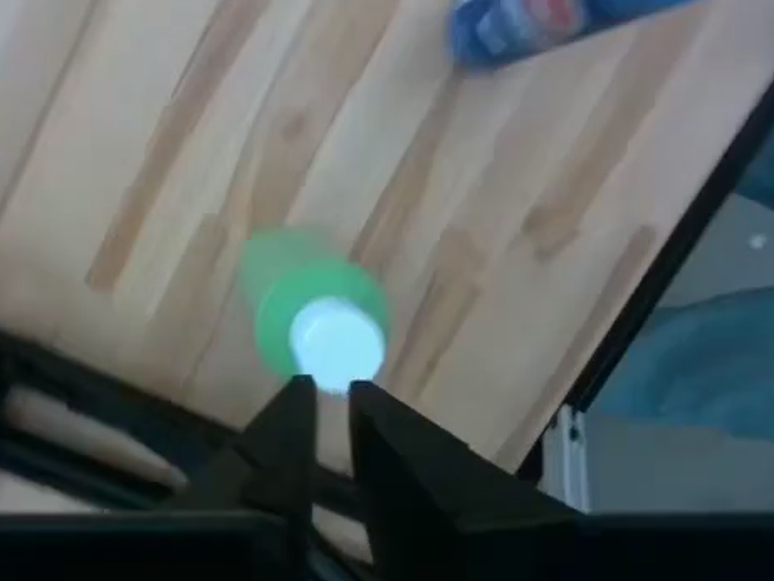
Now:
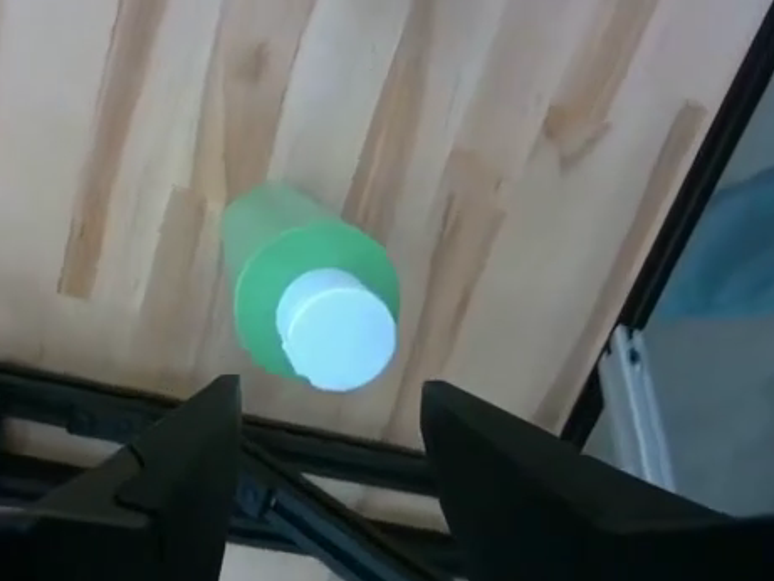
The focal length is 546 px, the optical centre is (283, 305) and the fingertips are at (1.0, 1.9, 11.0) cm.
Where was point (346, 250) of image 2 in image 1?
[356, 285]
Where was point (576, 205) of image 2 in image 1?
[543, 293]
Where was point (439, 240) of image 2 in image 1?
[421, 305]
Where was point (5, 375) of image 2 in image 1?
[22, 346]
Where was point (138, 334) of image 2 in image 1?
[146, 336]
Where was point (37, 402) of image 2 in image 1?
[46, 375]
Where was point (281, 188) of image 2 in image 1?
[299, 231]
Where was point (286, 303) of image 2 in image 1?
[301, 321]
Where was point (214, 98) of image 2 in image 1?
[254, 145]
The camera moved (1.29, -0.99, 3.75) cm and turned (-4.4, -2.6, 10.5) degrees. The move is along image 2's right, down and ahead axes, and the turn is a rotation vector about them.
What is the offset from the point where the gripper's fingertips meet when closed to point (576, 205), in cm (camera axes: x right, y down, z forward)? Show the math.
In image 1: (543, 293)
Lens distortion: small, but there's too little parallax to triangulate reliably
Estimated depth ≈ 30.6 cm
Right of the camera ≈ 16.6 cm
Down from the camera ≈ -5.7 cm
From the fingertips = (right, down, depth) − fingertips = (16.6, -5.7, 30.6) − (1.0, 1.9, 11.0) = (15.6, -7.6, 19.6) cm
If I closed now, would that point be between the fingertips? no
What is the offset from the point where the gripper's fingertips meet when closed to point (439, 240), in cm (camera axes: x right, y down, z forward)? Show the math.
In image 1: (421, 305)
Lens distortion: small
Without the rotation = (421, 305) rotated by (4.4, 2.6, -10.5) degrees = (442, 235)
Parallax in y = 235 − 240 = -5 px, too small to triangulate
Estimated depth ≈ 30.1 cm
Right of the camera = (x − centre x) × depth ÷ focal length = (439 − 283) × 30.1 ÷ 546 = 8.6 cm
Down from the camera = (y − centre y) × depth ÷ focal length = (240 − 305) × 30.1 ÷ 546 = -3.6 cm
From the fingertips = (right, down, depth) − fingertips = (8.6, -3.6, 30.1) − (1.0, 1.9, 11.0) = (7.6, -5.5, 19.1) cm
If I closed now, would that point be between the fingertips? no
